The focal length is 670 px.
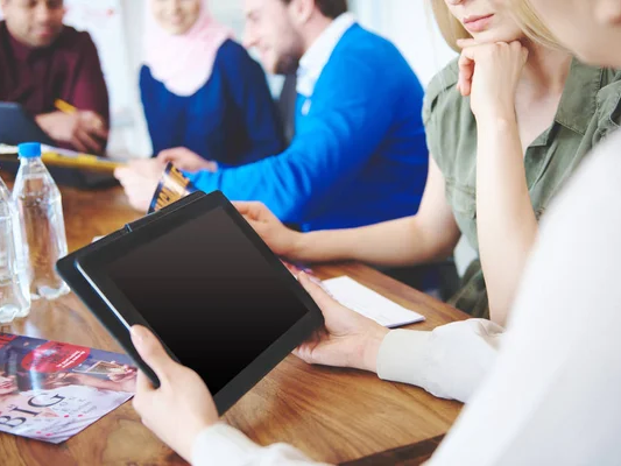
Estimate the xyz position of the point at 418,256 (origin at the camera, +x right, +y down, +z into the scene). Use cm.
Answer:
(22, 5, 138)

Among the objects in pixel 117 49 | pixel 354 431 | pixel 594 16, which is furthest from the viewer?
pixel 117 49

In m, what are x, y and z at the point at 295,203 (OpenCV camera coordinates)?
(-0.04, -0.08, 1.72)

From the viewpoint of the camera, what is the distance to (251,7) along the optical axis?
7.28 ft

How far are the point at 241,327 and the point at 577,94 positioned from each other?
69 cm

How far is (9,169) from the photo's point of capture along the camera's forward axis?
206 cm

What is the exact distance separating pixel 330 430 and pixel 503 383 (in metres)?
0.29

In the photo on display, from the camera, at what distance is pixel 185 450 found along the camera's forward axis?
63cm

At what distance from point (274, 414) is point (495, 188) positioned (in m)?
0.50

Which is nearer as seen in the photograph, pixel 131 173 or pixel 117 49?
pixel 131 173

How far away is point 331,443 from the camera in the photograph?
674mm

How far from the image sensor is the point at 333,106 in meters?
1.72

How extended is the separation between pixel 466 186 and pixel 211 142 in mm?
1786

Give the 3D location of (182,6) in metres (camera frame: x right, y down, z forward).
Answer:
(-0.57, -1.00, 2.97)

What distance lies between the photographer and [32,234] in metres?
1.16

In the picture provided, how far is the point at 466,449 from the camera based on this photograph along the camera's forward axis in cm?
46

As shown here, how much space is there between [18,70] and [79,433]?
91.8 inches

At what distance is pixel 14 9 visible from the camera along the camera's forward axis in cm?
267

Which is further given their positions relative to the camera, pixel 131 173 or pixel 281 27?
pixel 281 27

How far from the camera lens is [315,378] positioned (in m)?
0.81

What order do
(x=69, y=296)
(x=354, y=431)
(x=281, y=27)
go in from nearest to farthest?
(x=354, y=431) → (x=69, y=296) → (x=281, y=27)

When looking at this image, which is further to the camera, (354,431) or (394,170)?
(394,170)

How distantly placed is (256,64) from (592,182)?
8.48 feet
